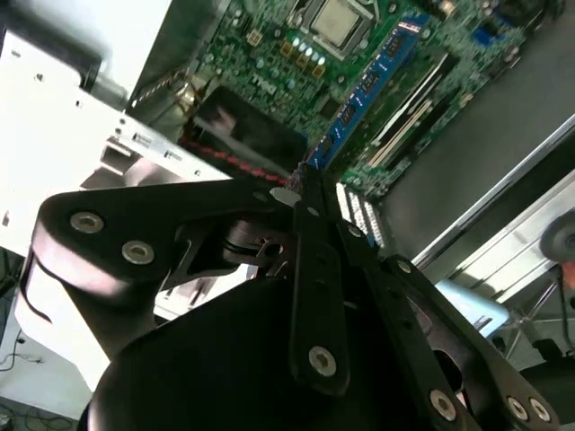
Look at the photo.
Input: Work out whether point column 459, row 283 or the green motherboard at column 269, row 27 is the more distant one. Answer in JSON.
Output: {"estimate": "point column 459, row 283"}
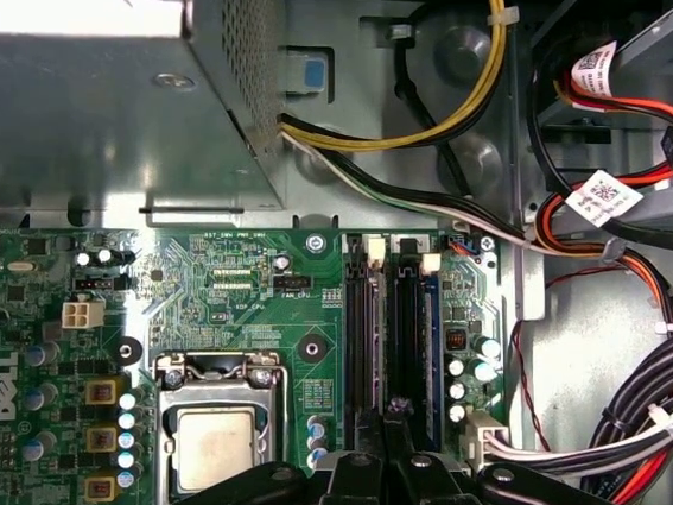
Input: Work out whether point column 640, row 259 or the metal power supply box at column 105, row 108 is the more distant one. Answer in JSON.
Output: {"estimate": "point column 640, row 259"}
